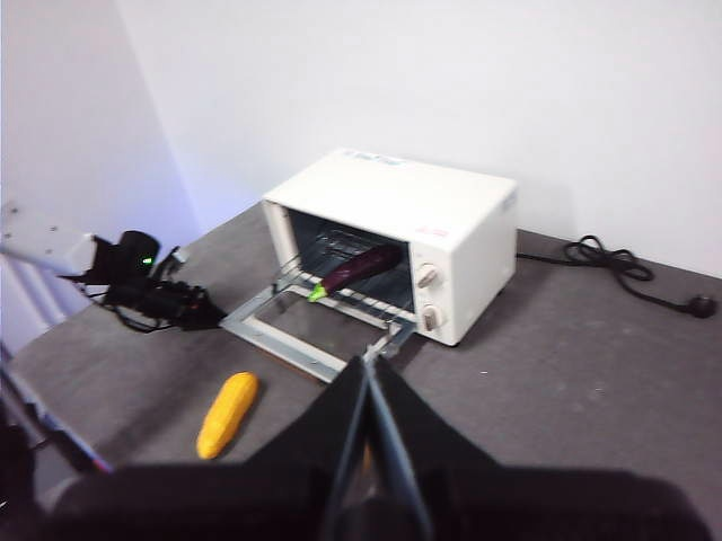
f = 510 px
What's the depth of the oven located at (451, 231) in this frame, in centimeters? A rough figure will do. 68
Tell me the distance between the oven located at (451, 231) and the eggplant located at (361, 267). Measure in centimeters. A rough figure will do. 18
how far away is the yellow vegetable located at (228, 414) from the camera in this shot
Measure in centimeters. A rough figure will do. 70
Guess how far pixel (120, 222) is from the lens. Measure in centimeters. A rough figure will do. 162
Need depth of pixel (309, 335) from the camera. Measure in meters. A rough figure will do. 0.85
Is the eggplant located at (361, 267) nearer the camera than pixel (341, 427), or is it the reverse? pixel (341, 427)
